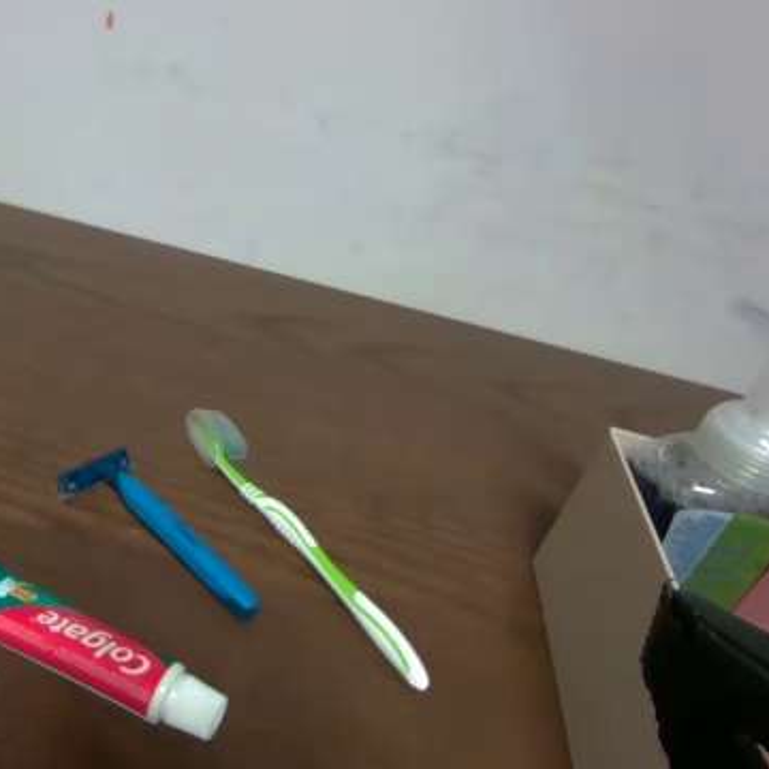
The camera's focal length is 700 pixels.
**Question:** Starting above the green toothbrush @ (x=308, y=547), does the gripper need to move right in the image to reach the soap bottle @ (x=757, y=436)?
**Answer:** yes

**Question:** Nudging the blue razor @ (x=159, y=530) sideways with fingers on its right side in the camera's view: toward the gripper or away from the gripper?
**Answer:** away from the gripper

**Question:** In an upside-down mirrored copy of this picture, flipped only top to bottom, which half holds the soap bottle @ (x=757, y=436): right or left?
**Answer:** right

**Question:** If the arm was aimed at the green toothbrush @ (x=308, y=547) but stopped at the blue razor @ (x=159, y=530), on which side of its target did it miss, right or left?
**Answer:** left

